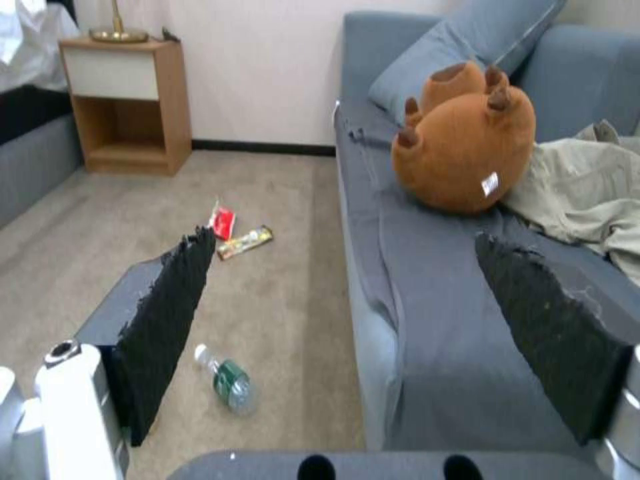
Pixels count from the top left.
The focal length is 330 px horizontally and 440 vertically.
camera-nearest of the point at 357,221 and the point at 284,247: the point at 357,221
the point at 245,257 depth value: 115 cm
farther from camera (the point at 340,141 vs the point at 57,369): the point at 340,141
